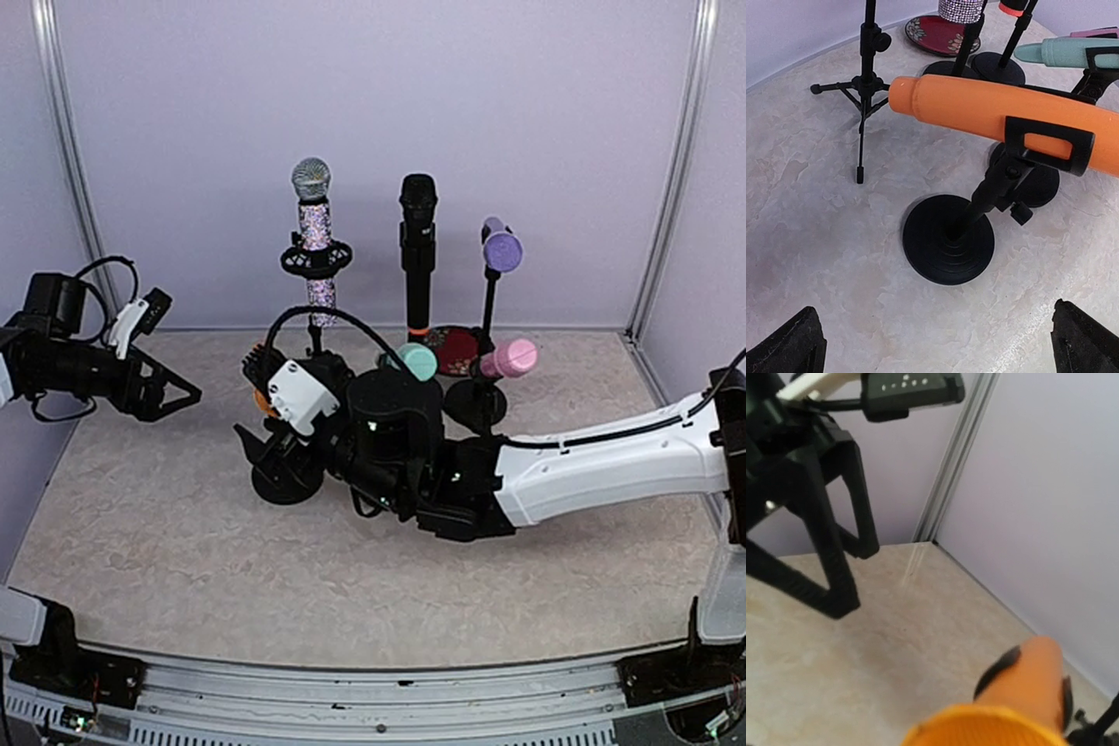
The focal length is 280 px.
Per the end effector's camera, does it need to go up or down to point at the orange microphone at column 996, row 108?

up

Test item: indicate whether the orange microphone at column 996, row 108 is located left or right of the gripper.

right

how much further forward from fingertips to the orange microphone at column 996, row 108
(Unit: centimeters) Round it.

roughly 8 centimetres

